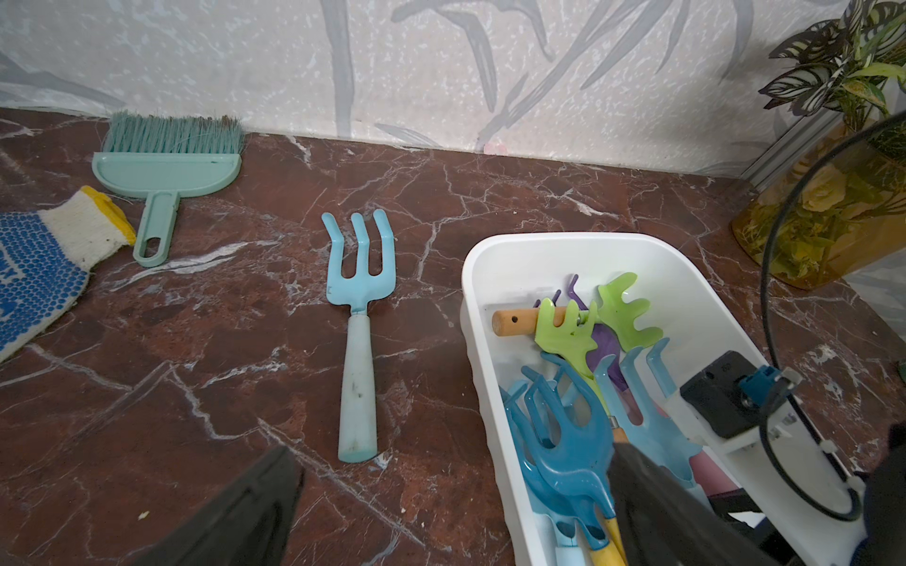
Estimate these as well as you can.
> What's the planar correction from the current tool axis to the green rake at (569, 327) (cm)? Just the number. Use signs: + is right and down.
11.2, 8.4
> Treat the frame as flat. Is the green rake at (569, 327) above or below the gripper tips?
above
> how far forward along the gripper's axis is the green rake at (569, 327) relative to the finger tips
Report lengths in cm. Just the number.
18.7
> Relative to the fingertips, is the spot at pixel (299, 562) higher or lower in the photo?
lower
